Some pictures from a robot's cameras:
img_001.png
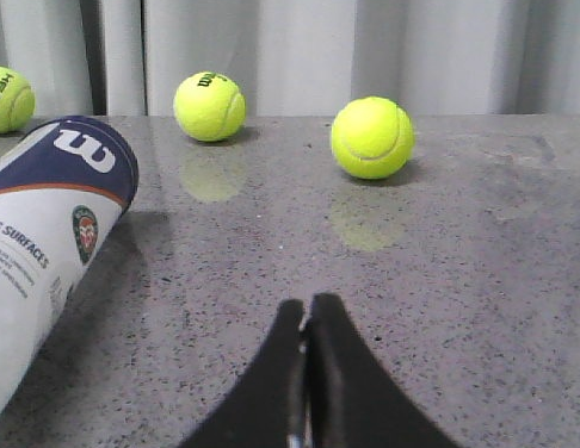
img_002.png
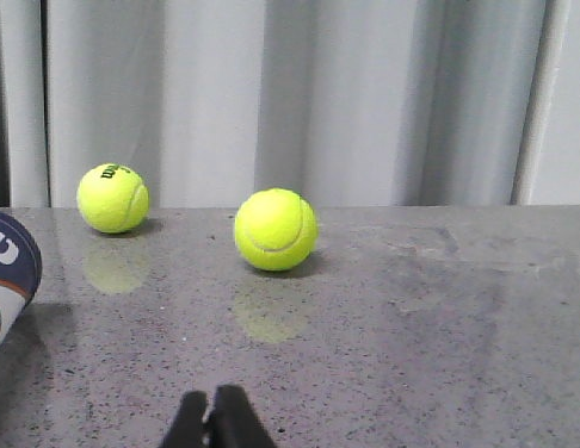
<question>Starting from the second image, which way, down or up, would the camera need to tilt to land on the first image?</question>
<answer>down</answer>
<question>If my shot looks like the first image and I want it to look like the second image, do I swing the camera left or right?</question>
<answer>right</answer>
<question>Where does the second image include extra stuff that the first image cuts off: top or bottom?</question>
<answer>top</answer>
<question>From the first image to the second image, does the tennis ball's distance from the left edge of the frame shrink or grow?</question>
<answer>shrink</answer>
